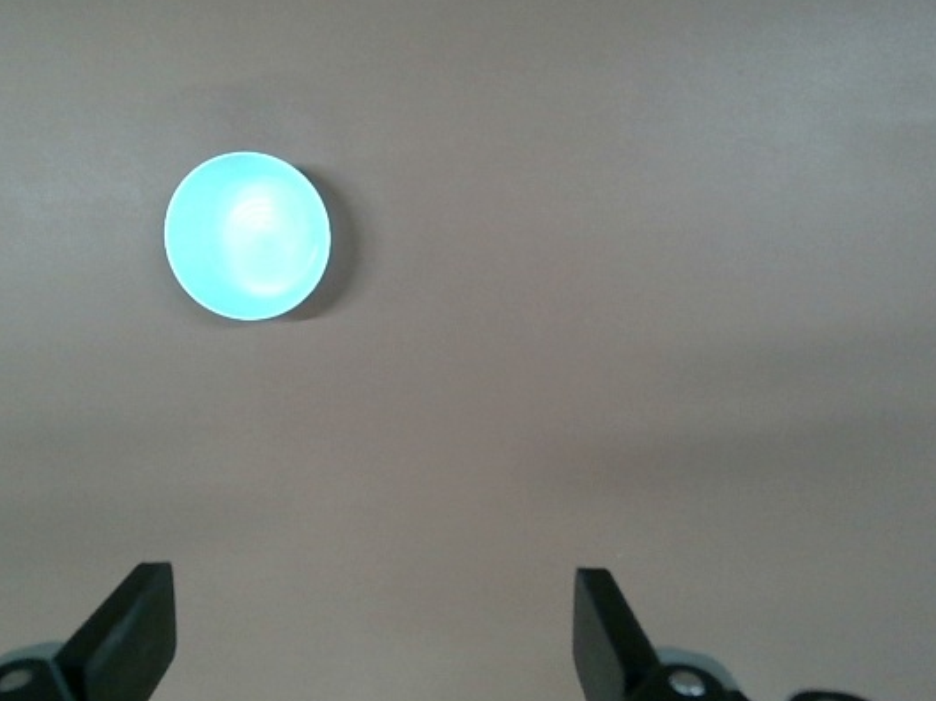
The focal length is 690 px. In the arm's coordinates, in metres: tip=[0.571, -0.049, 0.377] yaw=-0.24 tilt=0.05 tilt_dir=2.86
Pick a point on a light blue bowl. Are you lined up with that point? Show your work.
Light blue bowl: at (246, 216)
Going straight down, the gripper lands at: (430, 354)
Offset right in the picture: about -0.138 m
Offset up in the picture: about 0.109 m
Picture right, in the arm's axes = (cos(yaw), sin(yaw)) = (cos(-0.24), sin(-0.24)) = (0.971, -0.238)
Picture up, in the arm's axes = (-sin(yaw), cos(yaw)) = (0.238, 0.971)
Move = offset right * picture right + offset up * picture up = -0.138 * (0.971, -0.238) + 0.109 * (0.238, 0.971) = (-0.108, 0.139) m
New position = tip + move = (0.571, -0.049) + (-0.108, 0.139) = (0.463, 0.090) m
Length of the move = sqrt((-0.108)^2 + 0.139^2) = 0.176 m
Lined up (within 0.02 m)? 0.176 >= 0.02, so no
